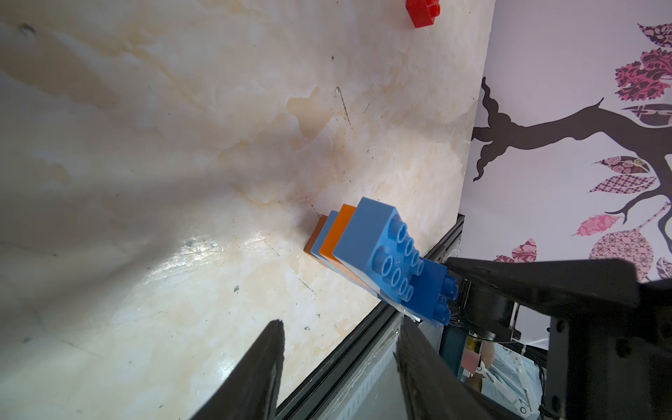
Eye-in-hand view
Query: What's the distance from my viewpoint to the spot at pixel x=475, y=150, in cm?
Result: 62.8 cm, roughly.
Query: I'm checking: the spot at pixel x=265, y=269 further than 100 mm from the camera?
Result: yes
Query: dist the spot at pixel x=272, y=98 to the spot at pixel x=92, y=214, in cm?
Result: Roughly 9.1 cm in a straight line.
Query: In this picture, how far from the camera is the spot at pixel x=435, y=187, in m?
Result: About 0.412 m from the camera.
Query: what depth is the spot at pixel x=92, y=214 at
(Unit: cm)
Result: Its depth is about 8.4 cm.
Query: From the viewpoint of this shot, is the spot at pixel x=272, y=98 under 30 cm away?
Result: yes
